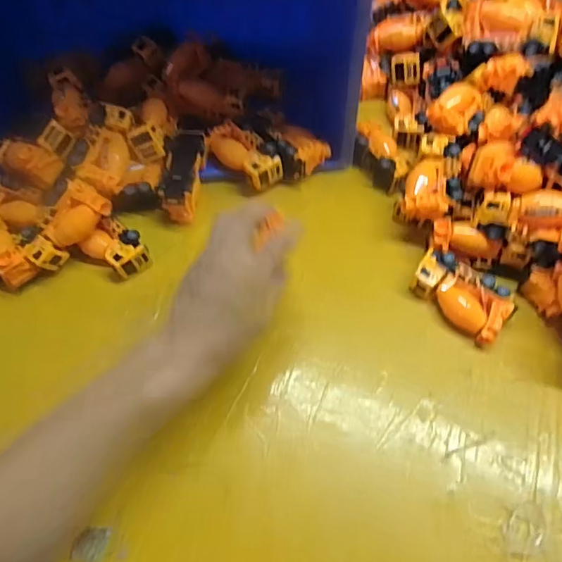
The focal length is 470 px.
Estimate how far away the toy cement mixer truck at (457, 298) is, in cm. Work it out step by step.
Edges: (419, 261), (503, 325)
Real size ≈ 11.1 cm
Size in the image = √((503 - 419)² + (325 - 261)²) = 106 px
Distance = focal length · real size / size in the image = 470 · 11.1 / 106 = 49.2 cm
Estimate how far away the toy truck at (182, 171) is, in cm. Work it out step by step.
Edges: (191, 129), (173, 222)
Real size ≈ 11.4 cm
Size in the image = √((191 - 173)² + (222 - 129)²) = 95 px
Distance = focal length · real size / size in the image = 470 · 11.4 / 95 = 56.4 cm
